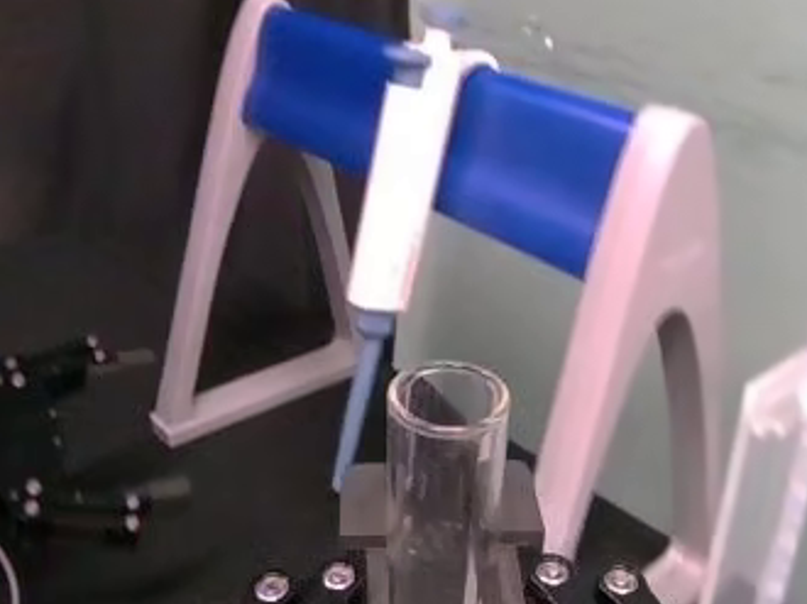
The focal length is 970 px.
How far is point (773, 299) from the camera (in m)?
0.786
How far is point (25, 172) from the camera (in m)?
0.874
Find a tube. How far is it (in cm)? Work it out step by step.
Pixel: (448, 409)
Opposite edges: (387, 525), (490, 525)
Size in the image = 490 - 387 = 103 px
Physical size ≈ 1.5 cm
Distance = focal length · physical size / size in the image = 970 · 1.5 / 103 = 14.1 cm
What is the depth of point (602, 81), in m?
0.863
